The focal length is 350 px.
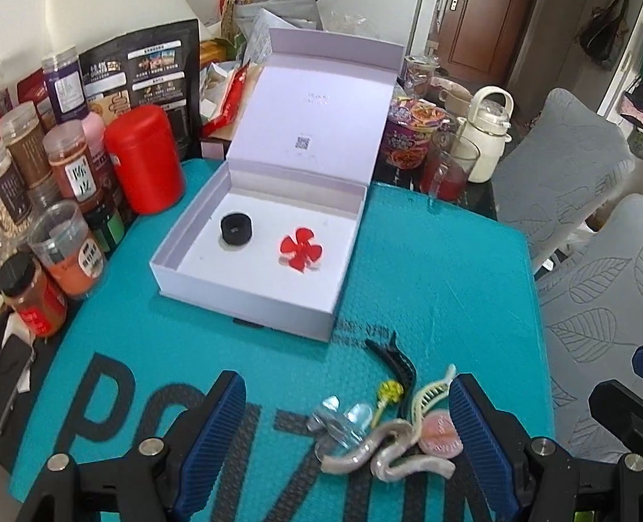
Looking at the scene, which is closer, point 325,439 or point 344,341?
point 325,439

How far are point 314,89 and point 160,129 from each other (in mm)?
244

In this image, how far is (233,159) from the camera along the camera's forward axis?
0.504m

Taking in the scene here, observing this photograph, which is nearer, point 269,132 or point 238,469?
point 238,469

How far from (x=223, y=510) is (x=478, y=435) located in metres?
0.288

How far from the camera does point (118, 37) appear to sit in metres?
0.380

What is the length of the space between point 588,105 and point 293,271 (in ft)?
7.140

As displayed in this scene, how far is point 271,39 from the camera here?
1.646 feet

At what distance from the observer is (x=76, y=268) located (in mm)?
358

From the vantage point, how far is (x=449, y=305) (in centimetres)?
43.0

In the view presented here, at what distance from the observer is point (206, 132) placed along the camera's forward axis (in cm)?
55.5

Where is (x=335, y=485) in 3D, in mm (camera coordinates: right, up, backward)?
(10, -213, -281)

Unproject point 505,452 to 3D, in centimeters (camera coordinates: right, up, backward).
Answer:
(4.4, -4.5, -6.5)

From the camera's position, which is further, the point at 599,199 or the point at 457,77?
the point at 457,77

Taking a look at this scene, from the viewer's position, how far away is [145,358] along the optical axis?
35.0 centimetres

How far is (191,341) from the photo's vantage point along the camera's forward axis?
371 mm

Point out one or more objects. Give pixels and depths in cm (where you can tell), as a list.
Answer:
- red propeller (300,250): 44.0 cm
- wavy pearly clip (385,453): 27.5 cm
- cream comb clip (431,394): 33.1 cm
- teal mat (431,264): 47.1 cm
- clear clip (340,419)
- black ring (236,228)

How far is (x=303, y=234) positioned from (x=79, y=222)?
0.955ft
